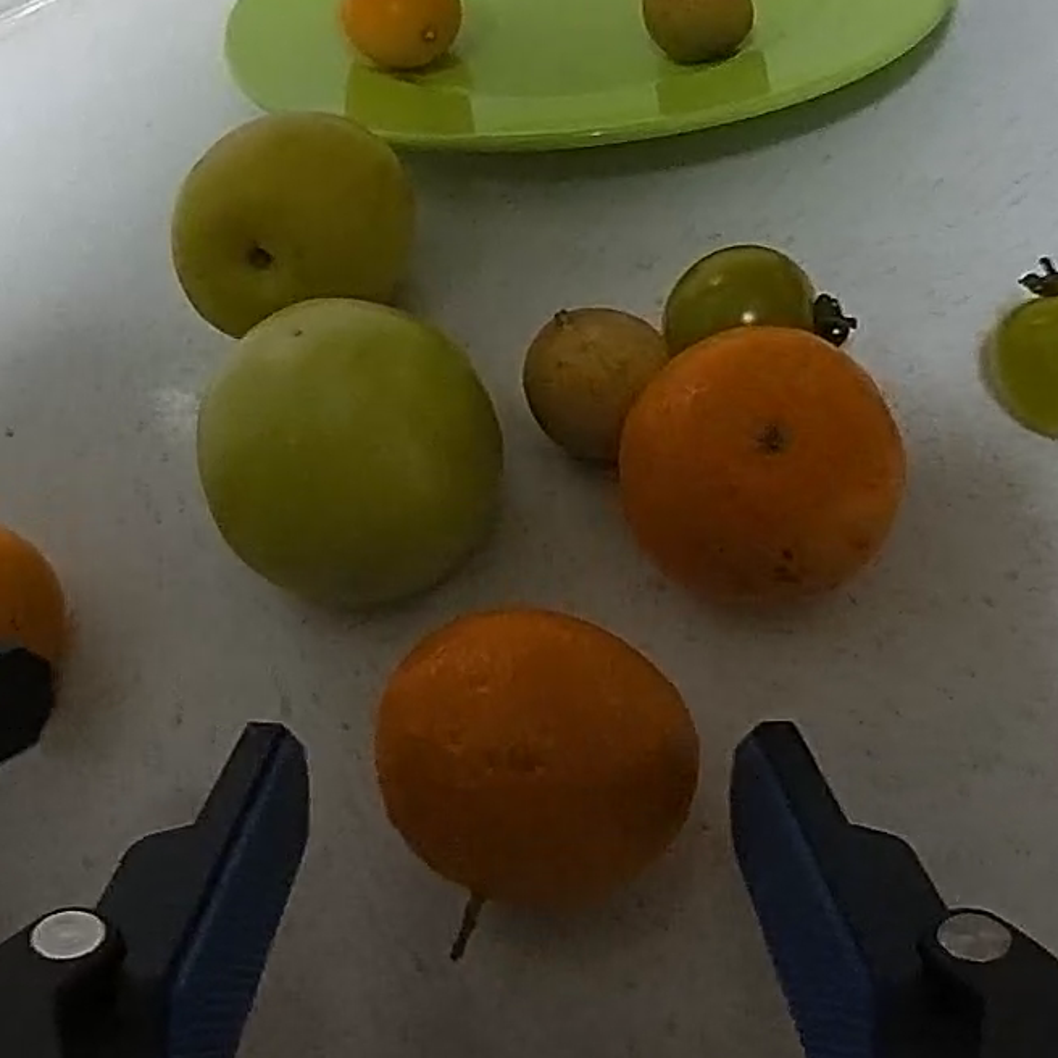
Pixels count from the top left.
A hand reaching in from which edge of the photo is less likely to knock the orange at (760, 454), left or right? left
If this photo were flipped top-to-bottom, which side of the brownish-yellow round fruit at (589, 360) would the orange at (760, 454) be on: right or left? right
